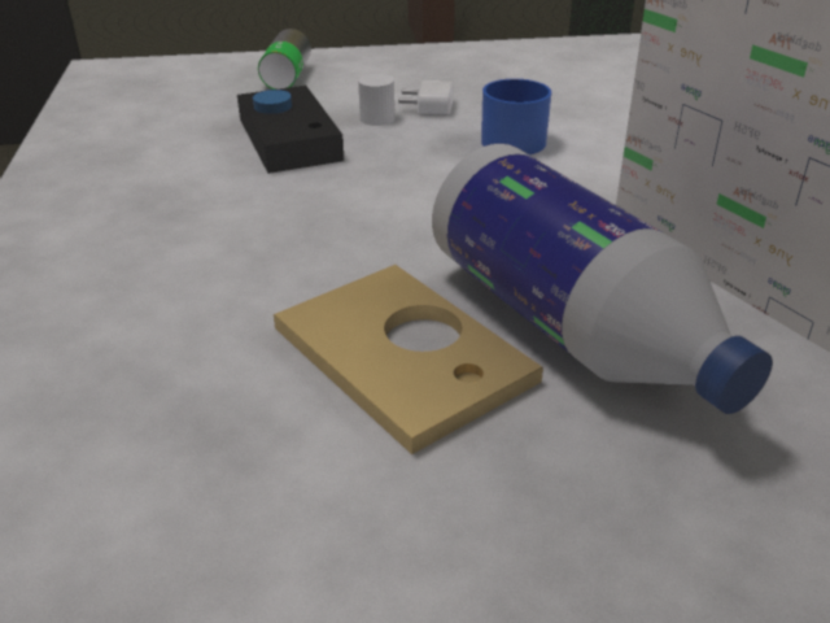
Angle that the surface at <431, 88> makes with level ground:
2 degrees
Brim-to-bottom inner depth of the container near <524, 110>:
33 mm
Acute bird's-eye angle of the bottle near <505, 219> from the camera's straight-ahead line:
32 degrees
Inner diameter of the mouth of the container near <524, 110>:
44 mm
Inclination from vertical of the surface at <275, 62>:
0 degrees
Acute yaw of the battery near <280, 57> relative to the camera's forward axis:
6 degrees
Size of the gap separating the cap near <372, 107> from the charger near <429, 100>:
7 mm
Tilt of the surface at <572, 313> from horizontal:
79 degrees
